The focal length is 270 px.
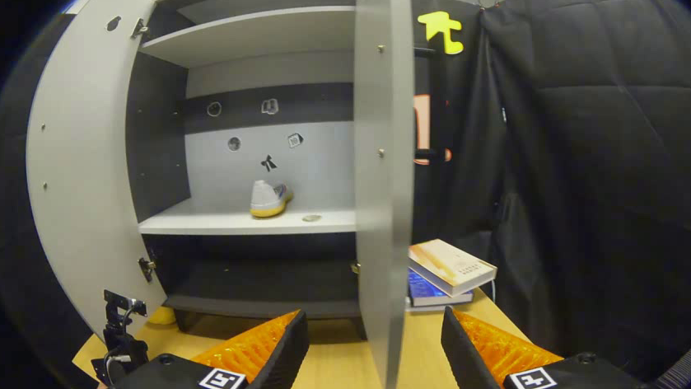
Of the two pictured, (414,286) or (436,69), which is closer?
(414,286)

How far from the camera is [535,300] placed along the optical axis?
0.723 m

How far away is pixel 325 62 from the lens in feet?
2.075

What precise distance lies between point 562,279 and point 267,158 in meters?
1.029

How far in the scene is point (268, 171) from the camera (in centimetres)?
70.2

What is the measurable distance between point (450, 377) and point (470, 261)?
1.312ft

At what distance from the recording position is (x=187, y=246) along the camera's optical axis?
0.657 metres

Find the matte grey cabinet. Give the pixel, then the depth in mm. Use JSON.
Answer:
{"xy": [258, 35], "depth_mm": 459}

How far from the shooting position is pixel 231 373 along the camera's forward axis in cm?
6.7

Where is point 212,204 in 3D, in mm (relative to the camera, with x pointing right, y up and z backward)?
(-352, -27, -625)

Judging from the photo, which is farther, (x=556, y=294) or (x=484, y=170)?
(x=484, y=170)

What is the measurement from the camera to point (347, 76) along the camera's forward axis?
646mm

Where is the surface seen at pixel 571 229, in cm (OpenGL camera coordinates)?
(70.2, -11.8, -59.0)

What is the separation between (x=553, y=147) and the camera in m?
0.643

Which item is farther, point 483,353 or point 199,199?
point 199,199

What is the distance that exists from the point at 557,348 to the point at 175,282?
1.247m

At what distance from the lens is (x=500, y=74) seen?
2.799ft

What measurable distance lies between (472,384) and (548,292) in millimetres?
946
